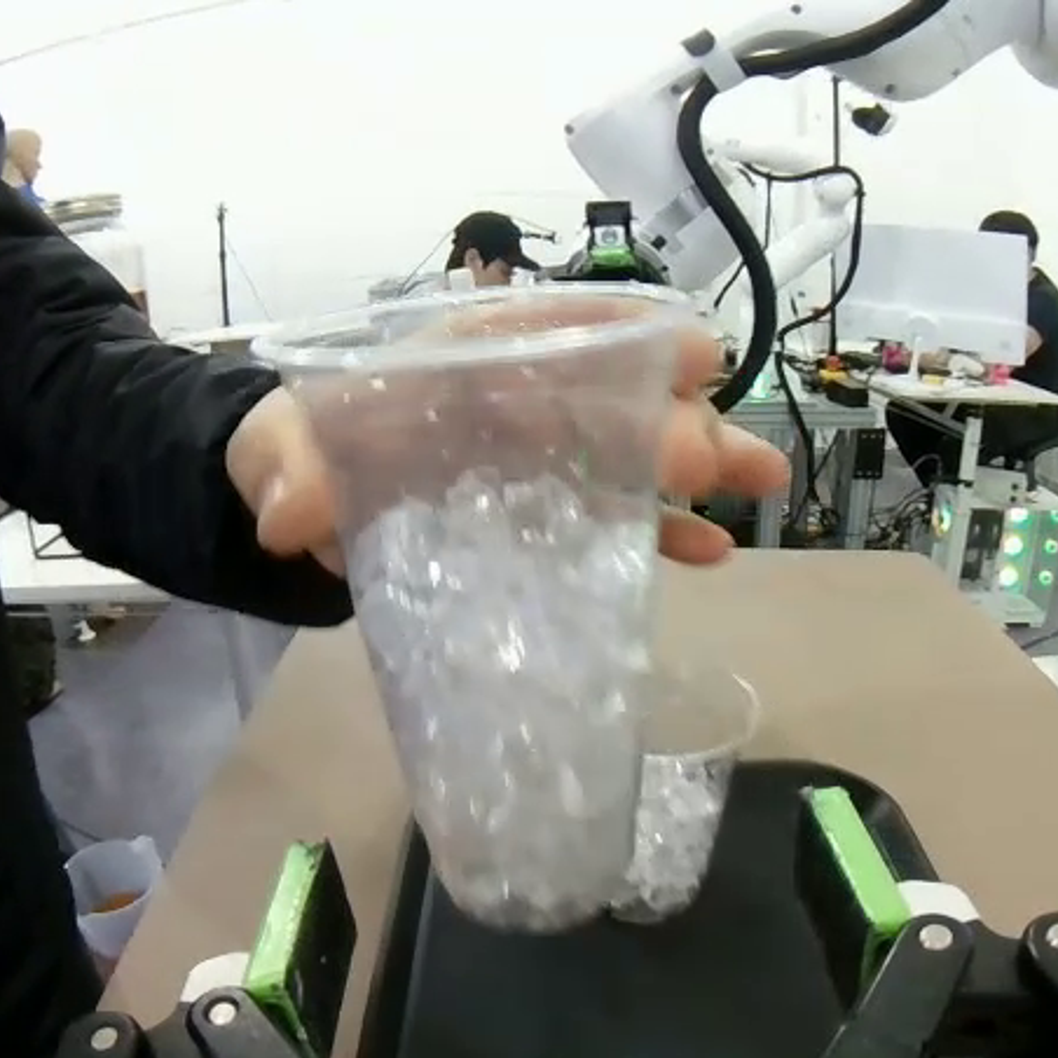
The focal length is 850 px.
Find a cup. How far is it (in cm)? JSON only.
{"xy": [698, 724], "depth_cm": 37.7}
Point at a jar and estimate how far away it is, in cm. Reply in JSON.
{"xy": [90, 221], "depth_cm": 72.5}
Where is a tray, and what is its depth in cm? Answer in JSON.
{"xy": [715, 1000], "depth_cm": 32.8}
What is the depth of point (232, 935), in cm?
36.3
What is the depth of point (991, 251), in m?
1.980
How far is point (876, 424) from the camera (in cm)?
226.1
